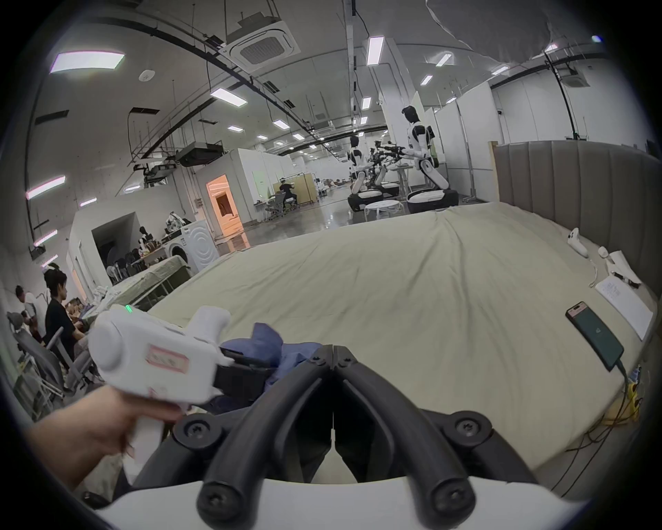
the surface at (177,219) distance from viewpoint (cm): 232
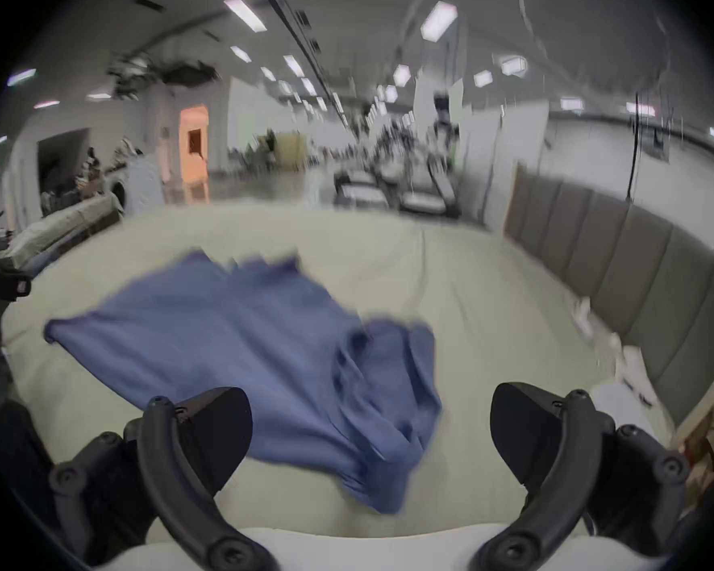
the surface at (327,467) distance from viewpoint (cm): 18
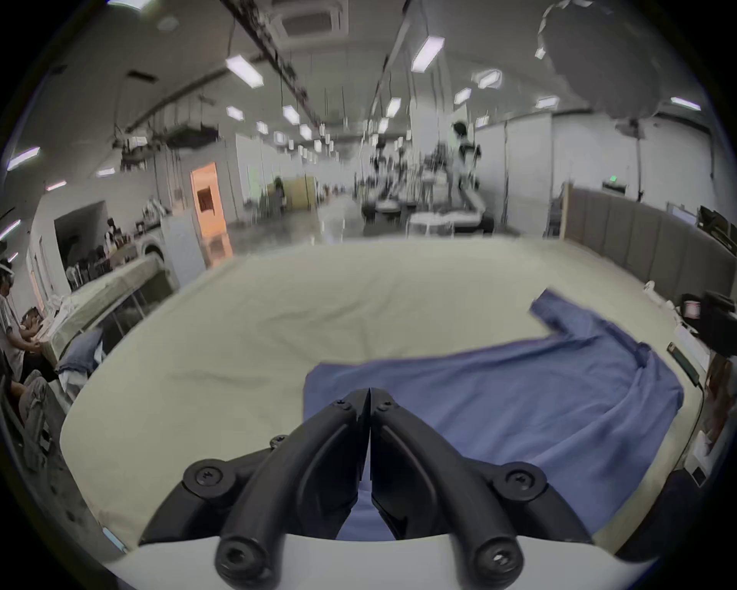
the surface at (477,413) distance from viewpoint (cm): 21
